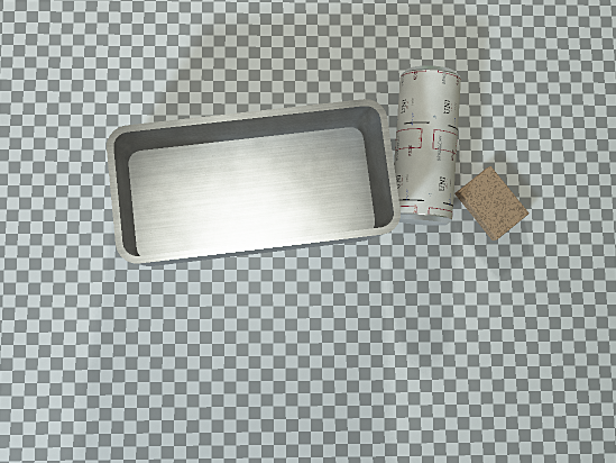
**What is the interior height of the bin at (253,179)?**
3.5 inches.

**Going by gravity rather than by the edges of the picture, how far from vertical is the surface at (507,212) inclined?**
90 deg.

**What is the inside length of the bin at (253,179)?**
8.4 inches.

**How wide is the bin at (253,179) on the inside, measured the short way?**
3.8 inches.

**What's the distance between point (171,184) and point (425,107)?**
9.2 inches.

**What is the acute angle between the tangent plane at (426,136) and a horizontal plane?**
12 deg.

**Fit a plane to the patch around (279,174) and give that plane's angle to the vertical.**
90 deg.

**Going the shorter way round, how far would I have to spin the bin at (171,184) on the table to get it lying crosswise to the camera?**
7 deg.

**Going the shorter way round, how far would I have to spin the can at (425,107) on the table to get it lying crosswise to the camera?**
85 deg.

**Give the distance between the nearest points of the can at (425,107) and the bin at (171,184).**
0.2 inches.

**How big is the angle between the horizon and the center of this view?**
84 deg.

